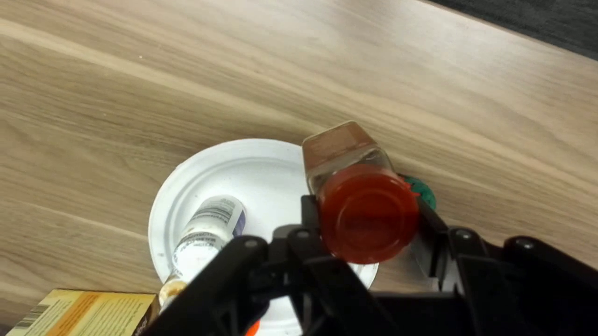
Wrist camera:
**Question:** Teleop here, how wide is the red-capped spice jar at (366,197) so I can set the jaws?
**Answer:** approx. 3.8 centimetres

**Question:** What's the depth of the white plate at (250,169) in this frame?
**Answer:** approx. 31.4 centimetres

